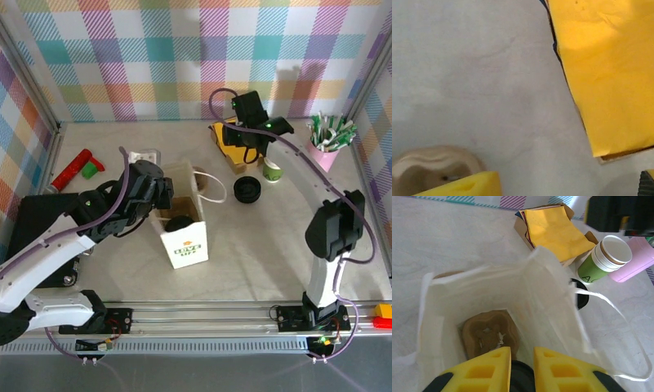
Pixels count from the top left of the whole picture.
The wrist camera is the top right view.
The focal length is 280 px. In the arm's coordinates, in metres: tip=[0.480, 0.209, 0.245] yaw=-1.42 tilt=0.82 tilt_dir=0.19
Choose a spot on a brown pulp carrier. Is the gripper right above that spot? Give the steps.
Brown pulp carrier: pixel (404, 173)
Going straight down, the gripper lands at: (580, 185)
Gap right in the image: about -0.174 m
Gap up in the image: about 0.012 m
Image right, in the arm's axes = (cos(yaw), sin(yaw)) = (cos(-1.42), sin(-1.42)) = (0.150, -0.989)
Image up, in the arm's axes = (-sin(yaw), cos(yaw)) = (0.989, 0.150)
Move = gap right * image right + gap up * image up = -0.174 * (0.150, -0.989) + 0.012 * (0.989, 0.150) = (-0.014, 0.174) m
Goal = tip + move = (0.480, 0.209) + (-0.014, 0.174) = (0.466, 0.383) m
Length of the move = sqrt((-0.014)^2 + 0.174^2) = 0.175 m
Lined up (within 0.02 m)? 0.175 >= 0.02, so no
